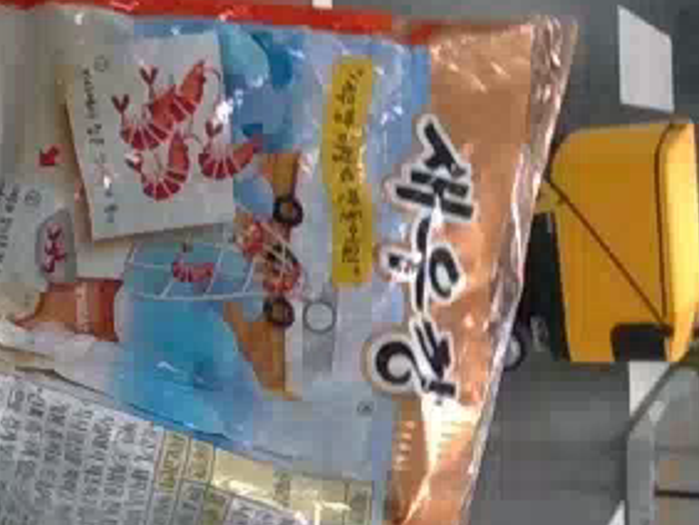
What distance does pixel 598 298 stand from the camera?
317.6 centimetres

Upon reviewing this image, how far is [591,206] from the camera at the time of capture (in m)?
3.111

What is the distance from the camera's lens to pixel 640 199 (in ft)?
9.920

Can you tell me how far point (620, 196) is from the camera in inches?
120.27
